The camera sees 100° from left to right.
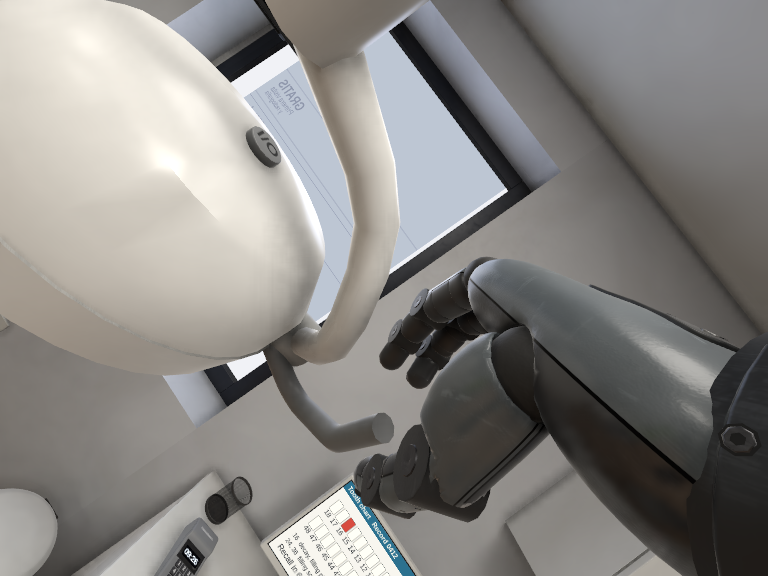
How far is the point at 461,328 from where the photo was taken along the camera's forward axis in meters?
0.179

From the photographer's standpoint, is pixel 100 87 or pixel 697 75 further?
pixel 697 75

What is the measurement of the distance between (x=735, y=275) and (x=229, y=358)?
144.4cm

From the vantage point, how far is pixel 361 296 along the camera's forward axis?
0.549 ft

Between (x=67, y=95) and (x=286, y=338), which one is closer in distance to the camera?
(x=67, y=95)

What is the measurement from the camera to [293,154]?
1360 mm

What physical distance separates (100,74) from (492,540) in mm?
1335

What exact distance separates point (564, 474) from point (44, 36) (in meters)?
1.342

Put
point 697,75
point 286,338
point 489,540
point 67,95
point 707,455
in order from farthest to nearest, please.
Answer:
point 489,540 → point 697,75 → point 286,338 → point 67,95 → point 707,455

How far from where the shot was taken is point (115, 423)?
105.7 centimetres

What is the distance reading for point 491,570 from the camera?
3.335 feet

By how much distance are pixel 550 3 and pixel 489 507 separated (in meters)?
1.581

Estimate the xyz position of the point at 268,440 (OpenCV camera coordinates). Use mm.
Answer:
(-374, 494, 1049)

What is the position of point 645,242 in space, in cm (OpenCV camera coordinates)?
(87.1, -15.2, 107.9)

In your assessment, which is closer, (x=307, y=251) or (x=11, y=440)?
(x=307, y=251)

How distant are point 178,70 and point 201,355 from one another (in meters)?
0.149

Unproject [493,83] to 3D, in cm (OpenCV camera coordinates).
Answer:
(37.9, -70.8, 112.2)

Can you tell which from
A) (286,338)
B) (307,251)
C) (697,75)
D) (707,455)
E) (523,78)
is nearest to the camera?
(707,455)

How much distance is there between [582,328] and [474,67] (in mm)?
1376

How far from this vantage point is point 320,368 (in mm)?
1063

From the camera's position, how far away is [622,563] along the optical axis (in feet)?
2.358

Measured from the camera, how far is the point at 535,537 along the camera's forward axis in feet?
2.976

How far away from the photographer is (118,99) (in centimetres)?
12.8
